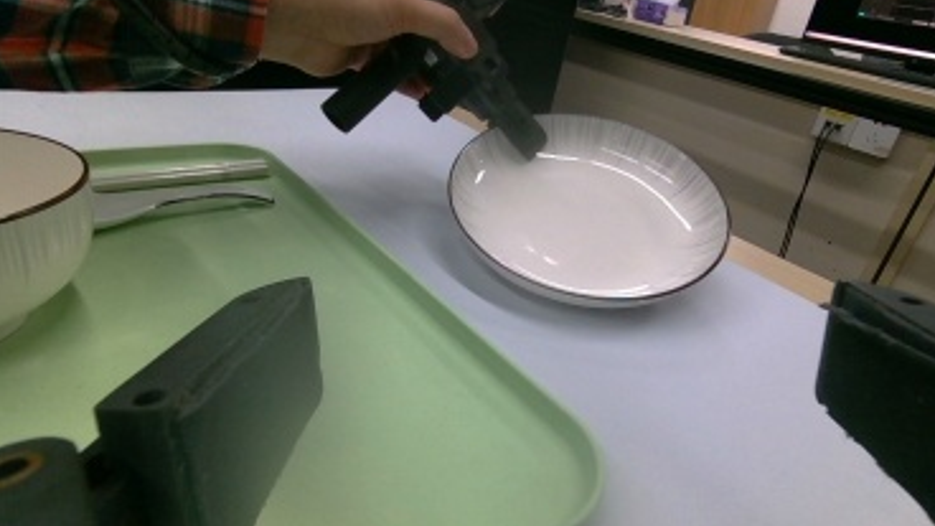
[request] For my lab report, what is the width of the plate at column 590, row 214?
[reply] 17.5 centimeters
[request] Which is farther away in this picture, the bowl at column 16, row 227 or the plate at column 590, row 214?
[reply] the plate
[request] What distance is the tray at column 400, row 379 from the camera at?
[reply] 23.7 centimeters
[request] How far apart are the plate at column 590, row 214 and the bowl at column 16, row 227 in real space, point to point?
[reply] 28.9 centimeters
